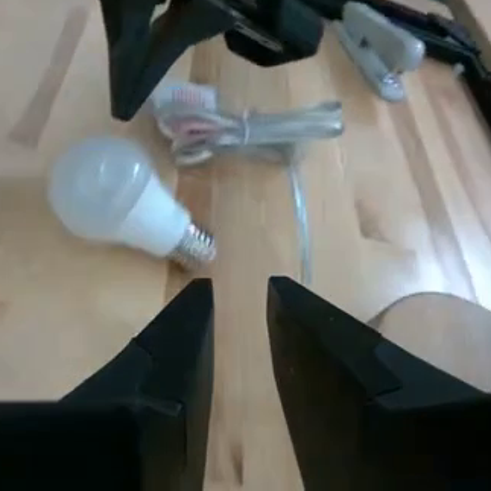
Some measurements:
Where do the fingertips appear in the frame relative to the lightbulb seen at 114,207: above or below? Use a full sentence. The fingertips appear below the lightbulb seen at 114,207 in the frame.
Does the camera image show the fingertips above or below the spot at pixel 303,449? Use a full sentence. In the camera image, the fingertips are above the spot at pixel 303,449.
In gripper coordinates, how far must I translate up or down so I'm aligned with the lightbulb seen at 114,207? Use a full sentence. The up/down move of the end effector in its own frame that lines it up with the lightbulb seen at 114,207 is 31 mm down.
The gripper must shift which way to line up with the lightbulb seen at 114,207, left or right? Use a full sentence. From the hand's current position, the lightbulb seen at 114,207 is to the left.
